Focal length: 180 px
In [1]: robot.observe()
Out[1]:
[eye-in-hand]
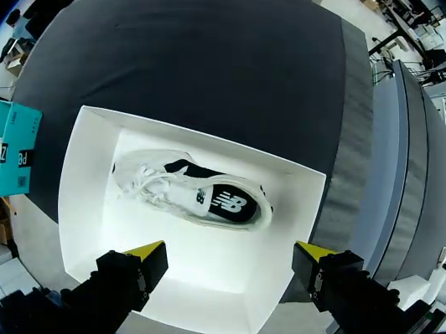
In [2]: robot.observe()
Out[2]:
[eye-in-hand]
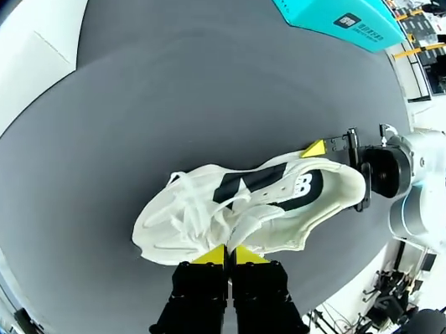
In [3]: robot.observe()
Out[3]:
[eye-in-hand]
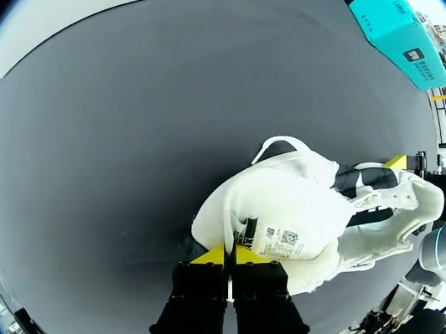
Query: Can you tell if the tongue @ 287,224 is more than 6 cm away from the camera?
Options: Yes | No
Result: Yes
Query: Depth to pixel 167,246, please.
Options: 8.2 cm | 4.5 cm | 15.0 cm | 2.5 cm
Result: 15.0 cm
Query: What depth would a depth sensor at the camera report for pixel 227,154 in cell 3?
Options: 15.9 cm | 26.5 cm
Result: 15.9 cm
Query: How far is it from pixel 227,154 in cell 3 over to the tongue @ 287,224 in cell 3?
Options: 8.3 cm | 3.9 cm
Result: 8.3 cm
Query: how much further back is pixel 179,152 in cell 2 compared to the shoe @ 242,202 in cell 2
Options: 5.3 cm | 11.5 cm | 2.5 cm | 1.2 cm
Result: 5.3 cm
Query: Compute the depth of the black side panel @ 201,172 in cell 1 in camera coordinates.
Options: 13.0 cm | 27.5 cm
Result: 27.5 cm
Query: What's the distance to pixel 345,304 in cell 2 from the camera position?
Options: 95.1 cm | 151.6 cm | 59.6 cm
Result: 151.6 cm
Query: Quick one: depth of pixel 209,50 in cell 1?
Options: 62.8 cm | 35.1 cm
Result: 35.1 cm
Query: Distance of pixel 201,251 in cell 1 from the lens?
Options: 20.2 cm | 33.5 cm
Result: 33.5 cm
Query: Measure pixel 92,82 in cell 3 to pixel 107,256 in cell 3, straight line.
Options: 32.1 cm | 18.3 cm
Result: 18.3 cm
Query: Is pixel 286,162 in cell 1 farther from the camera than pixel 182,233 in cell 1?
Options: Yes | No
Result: No
